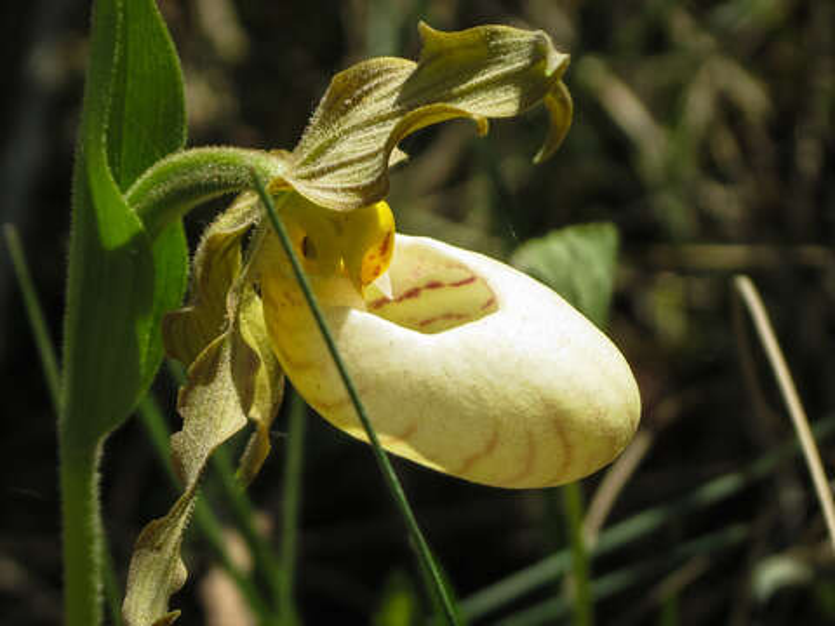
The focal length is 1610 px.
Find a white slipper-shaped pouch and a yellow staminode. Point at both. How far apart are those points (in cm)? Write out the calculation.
White slipper-shaped pouch: pixel (460, 367), depth ≈ 15.8 cm
Yellow staminode: pixel (341, 239), depth ≈ 17.1 cm
Gap across the image ≈ 1.8 cm
Depth gap = 17.1 − 15.8 = 1.3 cm
Total distance = √(gap across the image² + depth gap²) = √(1.8² + 1.3²) = 2.2 cm
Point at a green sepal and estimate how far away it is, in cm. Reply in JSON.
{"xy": [421, 103], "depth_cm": 15.9}
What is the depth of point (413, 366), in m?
0.160
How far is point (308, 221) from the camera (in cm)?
17.1
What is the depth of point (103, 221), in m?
0.160
